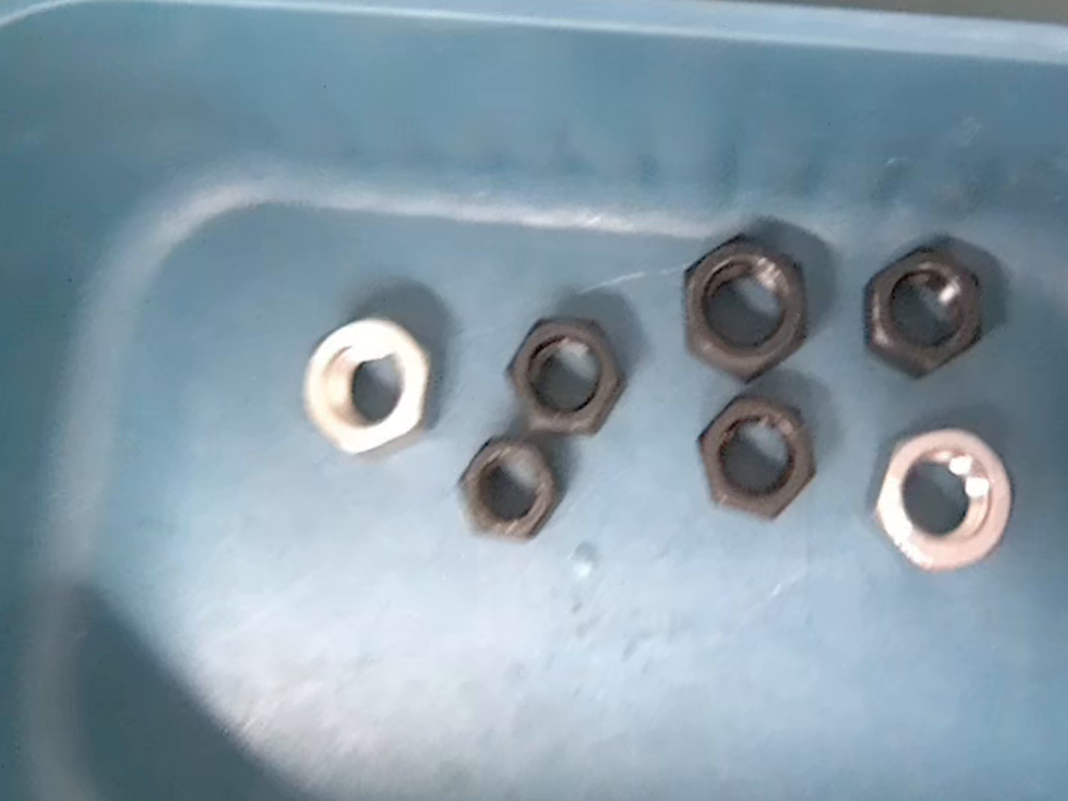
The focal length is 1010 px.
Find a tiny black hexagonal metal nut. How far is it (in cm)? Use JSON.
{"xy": [926, 335], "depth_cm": 20.5}
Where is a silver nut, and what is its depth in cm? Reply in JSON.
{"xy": [369, 341], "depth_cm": 20.3}
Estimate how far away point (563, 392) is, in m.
0.209
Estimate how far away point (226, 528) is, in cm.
21.1
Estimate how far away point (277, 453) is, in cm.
21.3
